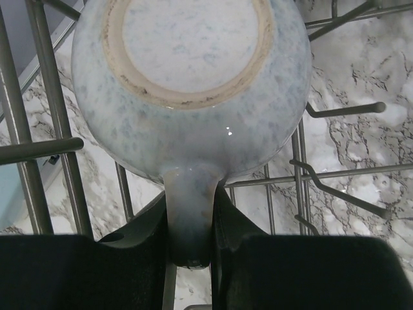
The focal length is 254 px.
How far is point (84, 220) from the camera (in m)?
0.108
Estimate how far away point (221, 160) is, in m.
0.099
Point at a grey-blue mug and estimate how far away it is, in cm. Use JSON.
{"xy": [193, 84], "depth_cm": 9.2}
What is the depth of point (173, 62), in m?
0.093
